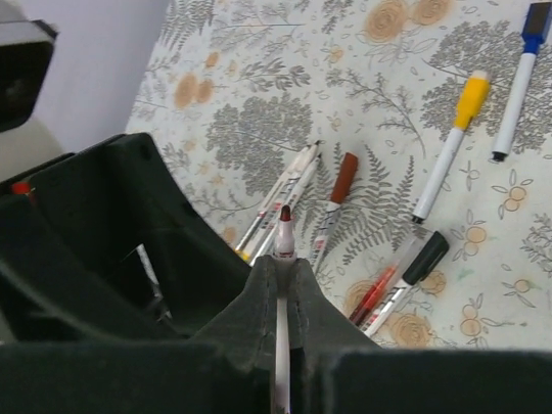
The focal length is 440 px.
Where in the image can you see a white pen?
(286,225)

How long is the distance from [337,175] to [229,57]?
231 mm

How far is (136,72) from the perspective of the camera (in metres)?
0.679

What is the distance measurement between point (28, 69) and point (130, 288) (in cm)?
9.8

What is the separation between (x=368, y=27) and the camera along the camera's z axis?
383 millimetres

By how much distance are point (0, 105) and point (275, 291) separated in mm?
123

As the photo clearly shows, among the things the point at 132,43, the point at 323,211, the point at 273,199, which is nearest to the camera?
the point at 323,211

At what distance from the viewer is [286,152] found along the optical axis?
42.2 cm

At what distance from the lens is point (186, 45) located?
57.7 centimetres

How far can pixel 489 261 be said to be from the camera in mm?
282

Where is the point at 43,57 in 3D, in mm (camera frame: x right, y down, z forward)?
(-83, -53, 161)

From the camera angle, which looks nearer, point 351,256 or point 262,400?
point 262,400

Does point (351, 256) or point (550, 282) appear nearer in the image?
point (550, 282)

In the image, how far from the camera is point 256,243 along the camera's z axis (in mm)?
419

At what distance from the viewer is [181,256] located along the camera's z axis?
0.653 feet

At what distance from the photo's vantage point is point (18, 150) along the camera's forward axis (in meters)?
0.175

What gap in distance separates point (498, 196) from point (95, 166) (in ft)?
0.796

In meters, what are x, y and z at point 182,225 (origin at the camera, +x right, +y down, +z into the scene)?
(-0.041, 0.008, 0.194)
